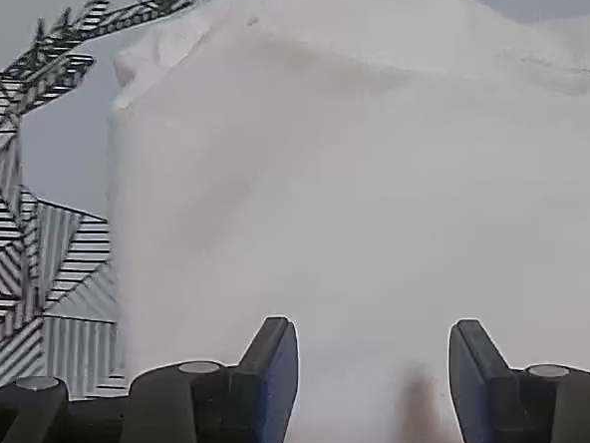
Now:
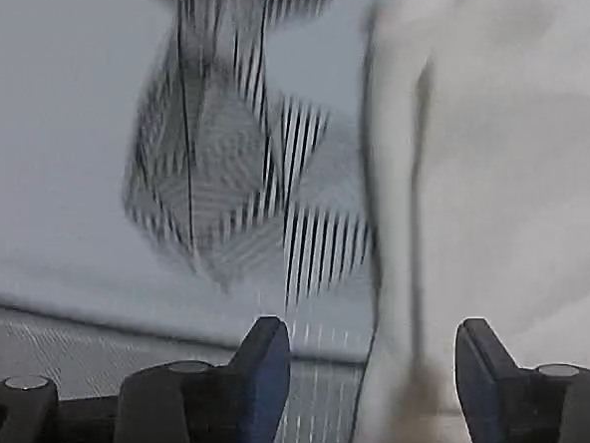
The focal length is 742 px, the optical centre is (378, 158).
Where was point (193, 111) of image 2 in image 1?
out of view
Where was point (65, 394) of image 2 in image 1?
out of view
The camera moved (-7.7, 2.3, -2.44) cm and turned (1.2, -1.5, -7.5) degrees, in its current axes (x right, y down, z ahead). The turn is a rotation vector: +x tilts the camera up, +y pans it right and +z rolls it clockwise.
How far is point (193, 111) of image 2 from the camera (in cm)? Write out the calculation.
Same point in image 1: out of view, so can't triangulate
Depth by eye ≈ 25.0 cm
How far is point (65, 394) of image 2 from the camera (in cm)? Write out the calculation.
Same point in image 1: out of view, so can't triangulate
Depth by eye ≈ 19.8 cm
